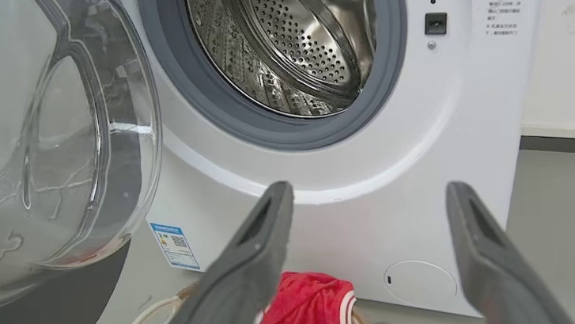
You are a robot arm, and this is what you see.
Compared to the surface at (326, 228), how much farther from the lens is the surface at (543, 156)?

13.4 inches

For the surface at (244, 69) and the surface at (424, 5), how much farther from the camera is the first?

18.7 inches

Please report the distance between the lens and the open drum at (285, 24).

34.5 inches

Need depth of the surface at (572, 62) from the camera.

32.2 inches

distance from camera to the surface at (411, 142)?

18.7 inches

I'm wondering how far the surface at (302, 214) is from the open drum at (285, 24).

18.6 inches

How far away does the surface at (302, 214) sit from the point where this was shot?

23.4 inches

